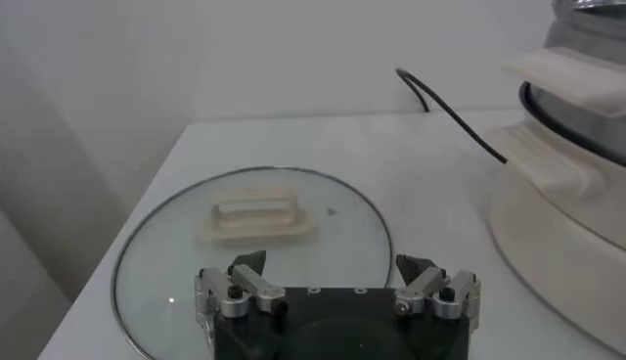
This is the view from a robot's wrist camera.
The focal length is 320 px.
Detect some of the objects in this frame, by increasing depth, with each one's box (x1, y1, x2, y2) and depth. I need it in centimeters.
1. white electric cooker: [488, 1, 626, 355], 24.3 cm
2. glass pot lid: [112, 167, 393, 360], 34.3 cm
3. black power cord: [396, 68, 508, 163], 50.4 cm

